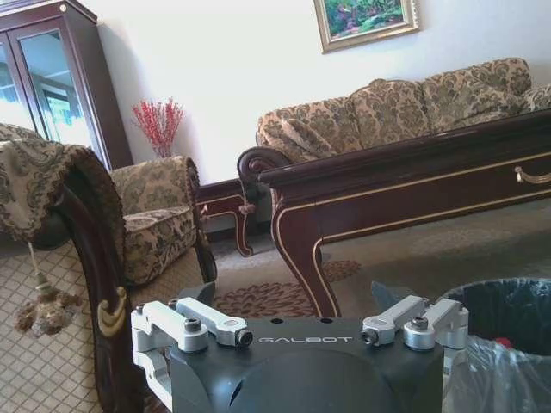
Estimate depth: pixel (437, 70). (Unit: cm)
Maybe 275.9 cm.
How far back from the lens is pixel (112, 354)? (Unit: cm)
Around 74.4 cm.
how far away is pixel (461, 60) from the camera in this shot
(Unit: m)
Looks like 2.740 m.
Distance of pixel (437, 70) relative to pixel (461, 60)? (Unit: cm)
Close to 19.6 cm.
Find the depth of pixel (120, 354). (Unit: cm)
Pixel (120, 354) sits about 76.9 cm away.
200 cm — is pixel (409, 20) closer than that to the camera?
no
